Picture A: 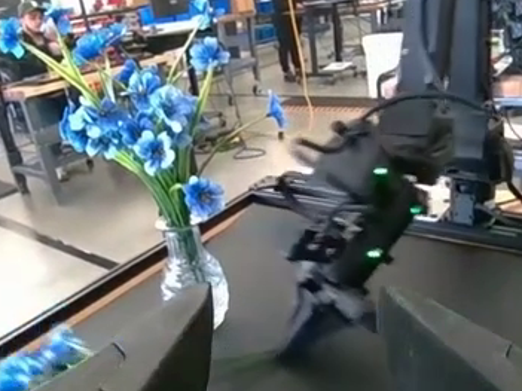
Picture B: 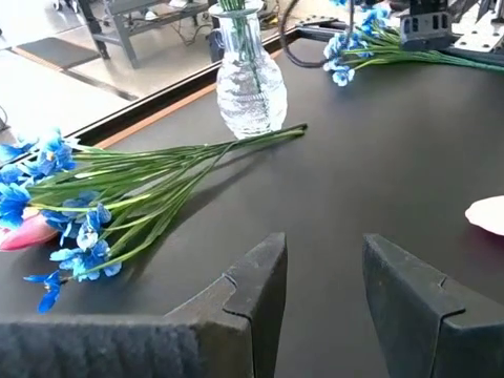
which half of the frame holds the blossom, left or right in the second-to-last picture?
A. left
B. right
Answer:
A
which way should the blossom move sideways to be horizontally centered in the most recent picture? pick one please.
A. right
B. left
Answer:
A
